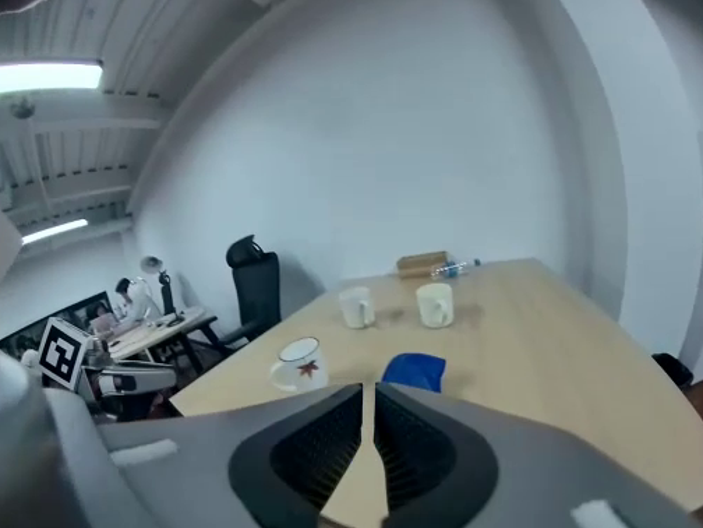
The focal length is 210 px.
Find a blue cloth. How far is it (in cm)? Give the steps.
Pixel: (420, 370)
Edge pixels: (387, 364), (442, 375)
Apparent size = sqrt((442 - 387)^2 + (375 - 364)^2) = 56 px
True size: about 8.4 cm
Depth = focal length * true size / apparent size = 210 * 8.4 / 56 = 31.5 cm
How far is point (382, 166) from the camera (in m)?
0.948
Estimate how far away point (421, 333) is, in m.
0.497
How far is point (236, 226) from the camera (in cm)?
143.5
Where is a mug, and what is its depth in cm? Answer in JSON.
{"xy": [301, 370], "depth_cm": 33.5}
